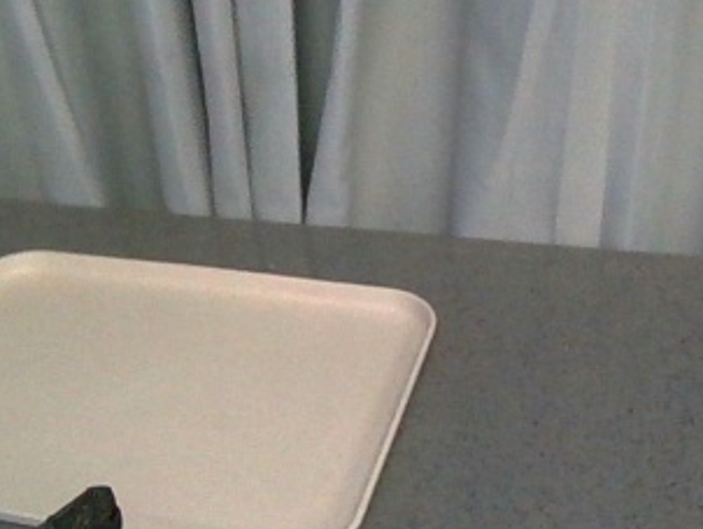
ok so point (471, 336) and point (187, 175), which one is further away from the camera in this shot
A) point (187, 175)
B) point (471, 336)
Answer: A
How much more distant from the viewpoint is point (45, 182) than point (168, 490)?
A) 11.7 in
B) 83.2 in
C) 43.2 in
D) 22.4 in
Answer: A
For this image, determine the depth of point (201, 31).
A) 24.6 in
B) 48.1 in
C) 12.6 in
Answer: A
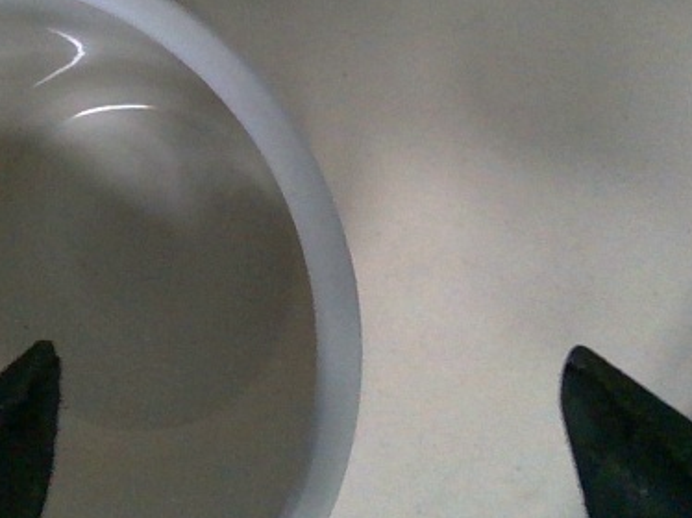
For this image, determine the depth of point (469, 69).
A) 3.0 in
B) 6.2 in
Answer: B
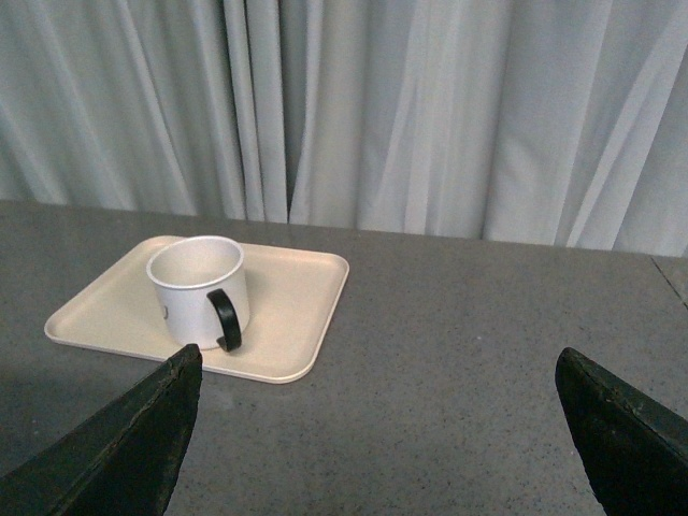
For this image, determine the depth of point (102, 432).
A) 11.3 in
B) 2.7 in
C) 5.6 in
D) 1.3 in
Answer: B
